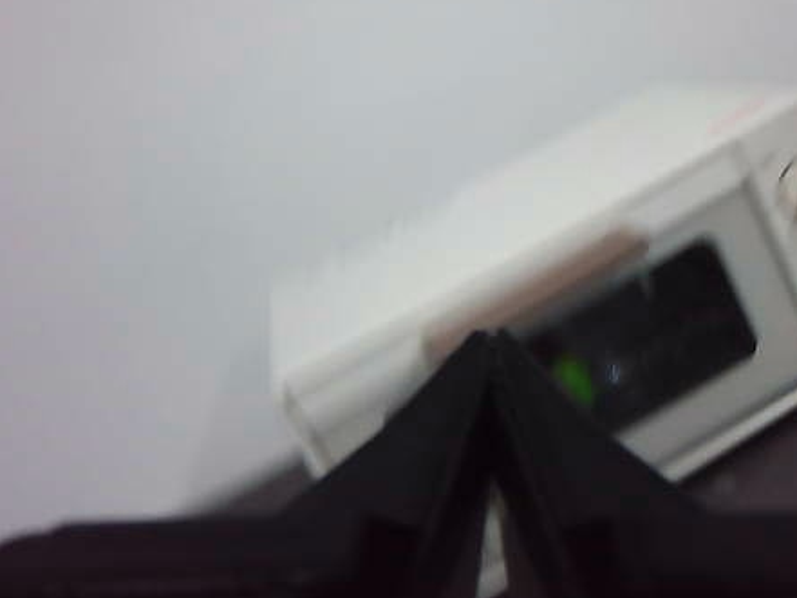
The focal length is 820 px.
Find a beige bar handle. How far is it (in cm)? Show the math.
Pixel: (521, 299)
Edges: (423, 348), (637, 234)
Size in pixels = √((637 - 423)² + (348 - 234)²) = 242 px
Real size ≈ 12.8 cm
Distance from the camera = focal length · real size / size in pixels = 820 · 12.8 / 242 = 43.4 cm
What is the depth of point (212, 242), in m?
0.767
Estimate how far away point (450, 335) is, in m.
0.424
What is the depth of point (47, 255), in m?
0.735
